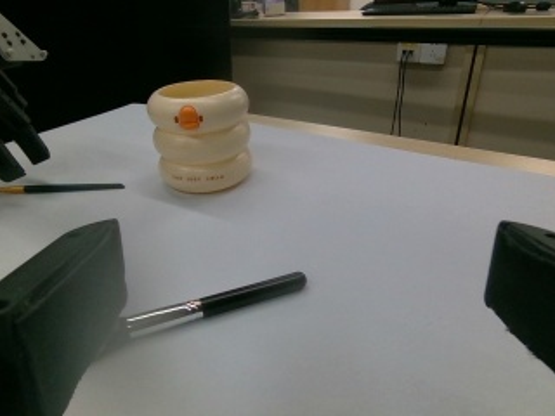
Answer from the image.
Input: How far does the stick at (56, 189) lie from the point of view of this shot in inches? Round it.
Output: 16
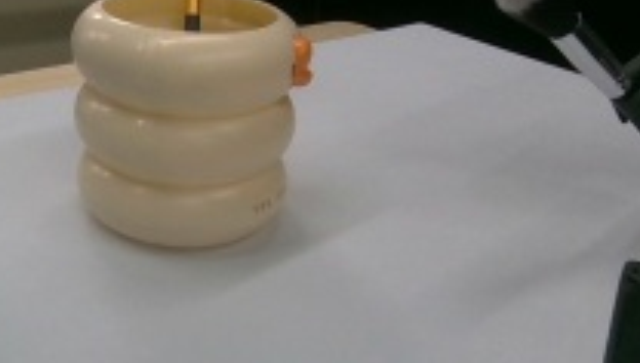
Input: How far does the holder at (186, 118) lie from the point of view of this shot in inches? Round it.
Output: 11
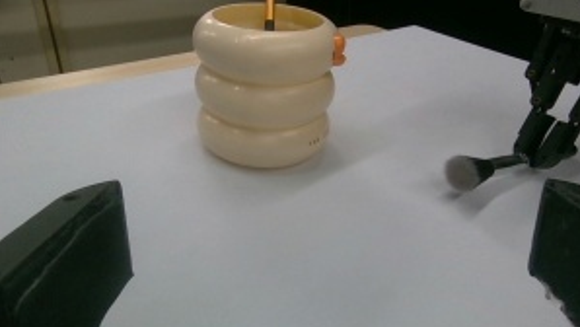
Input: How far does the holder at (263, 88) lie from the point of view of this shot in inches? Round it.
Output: 11
